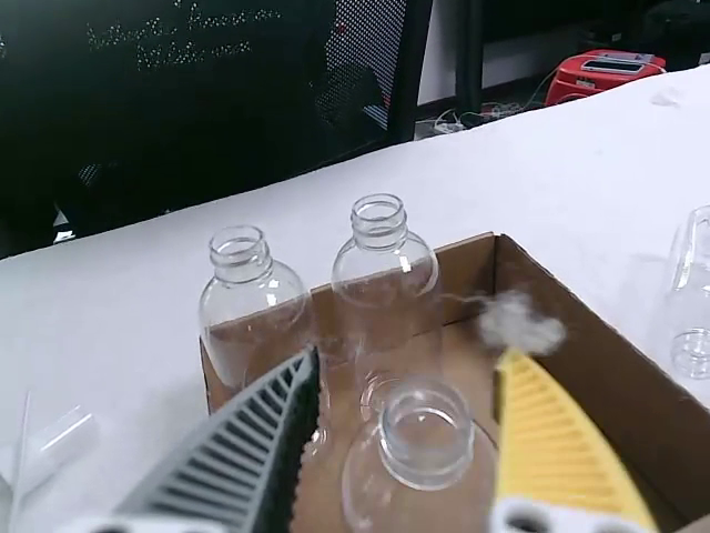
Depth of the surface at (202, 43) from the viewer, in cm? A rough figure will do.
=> 50 cm
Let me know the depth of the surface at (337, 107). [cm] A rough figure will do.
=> 62 cm
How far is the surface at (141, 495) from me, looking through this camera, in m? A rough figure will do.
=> 0.08 m
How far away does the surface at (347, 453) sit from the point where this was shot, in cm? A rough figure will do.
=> 23 cm
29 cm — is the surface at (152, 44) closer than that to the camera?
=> No
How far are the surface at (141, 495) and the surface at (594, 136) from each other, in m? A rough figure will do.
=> 0.48 m
